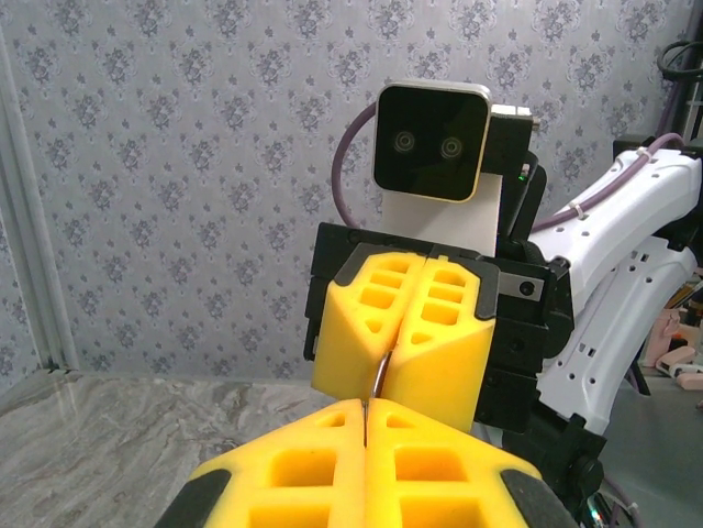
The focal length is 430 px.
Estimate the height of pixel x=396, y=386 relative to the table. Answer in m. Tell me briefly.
It's 0.358 m up.

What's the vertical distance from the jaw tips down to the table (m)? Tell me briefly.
The tips are 0.356 m up.

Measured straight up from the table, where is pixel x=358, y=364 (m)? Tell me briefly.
It's 0.359 m up.

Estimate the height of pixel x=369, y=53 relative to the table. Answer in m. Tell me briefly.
Its height is 0.502 m.

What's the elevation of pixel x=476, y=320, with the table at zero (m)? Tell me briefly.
It's 0.365 m up.

